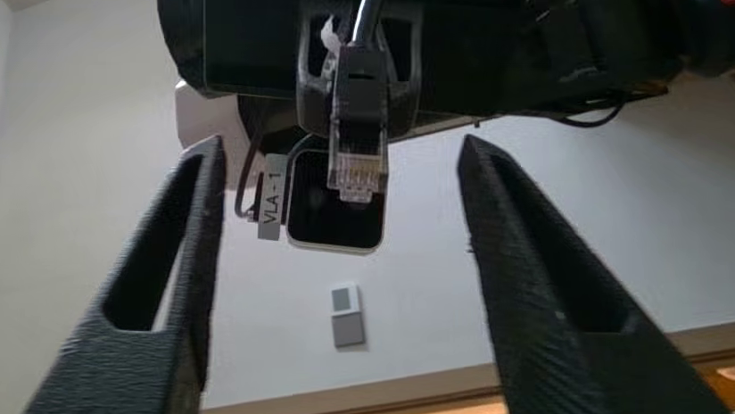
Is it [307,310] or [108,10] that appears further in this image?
[108,10]

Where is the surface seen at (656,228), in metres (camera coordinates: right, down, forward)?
(0.761, 0.055, 1.659)

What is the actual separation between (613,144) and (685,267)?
387 millimetres

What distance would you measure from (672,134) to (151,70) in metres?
1.807

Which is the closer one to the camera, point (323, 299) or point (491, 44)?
point (491, 44)

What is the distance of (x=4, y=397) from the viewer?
1771 mm

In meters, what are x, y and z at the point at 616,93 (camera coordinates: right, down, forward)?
(0.182, -0.085, 0.451)

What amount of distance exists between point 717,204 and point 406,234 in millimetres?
821

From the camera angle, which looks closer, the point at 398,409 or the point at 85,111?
the point at 398,409

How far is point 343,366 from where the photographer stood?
65.43 inches

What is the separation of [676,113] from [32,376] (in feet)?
6.951

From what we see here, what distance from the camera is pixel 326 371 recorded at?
1.662 meters

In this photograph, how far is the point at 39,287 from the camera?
1.898 metres

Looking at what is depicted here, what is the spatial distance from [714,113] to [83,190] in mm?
2051

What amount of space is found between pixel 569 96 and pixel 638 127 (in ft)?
4.870

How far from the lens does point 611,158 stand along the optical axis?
1757mm

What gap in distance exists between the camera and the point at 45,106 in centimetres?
222.0

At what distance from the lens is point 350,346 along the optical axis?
66.03 inches

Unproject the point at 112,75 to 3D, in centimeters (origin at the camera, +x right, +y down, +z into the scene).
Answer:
(-103.8, -53.4, 222.0)

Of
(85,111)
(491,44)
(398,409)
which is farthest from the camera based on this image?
(85,111)

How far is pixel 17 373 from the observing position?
1795 mm

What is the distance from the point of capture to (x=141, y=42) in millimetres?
2269

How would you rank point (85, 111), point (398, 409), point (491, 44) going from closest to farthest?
point (491, 44) < point (398, 409) < point (85, 111)
